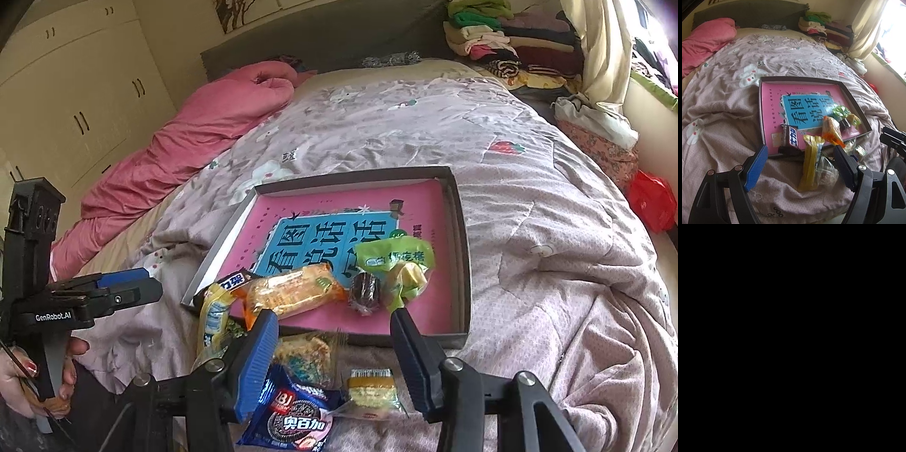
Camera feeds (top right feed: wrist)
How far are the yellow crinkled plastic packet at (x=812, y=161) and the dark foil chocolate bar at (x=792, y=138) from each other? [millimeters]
roughly 57 millimeters

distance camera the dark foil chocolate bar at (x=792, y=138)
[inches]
roughly 7.6 inches

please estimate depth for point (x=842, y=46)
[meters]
roughly 1.469 meters

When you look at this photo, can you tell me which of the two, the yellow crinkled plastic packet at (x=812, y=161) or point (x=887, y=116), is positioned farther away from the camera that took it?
point (x=887, y=116)

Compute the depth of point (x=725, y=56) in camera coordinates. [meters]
roughly 0.414 meters

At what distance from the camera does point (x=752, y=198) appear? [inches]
roughly 4.8 inches

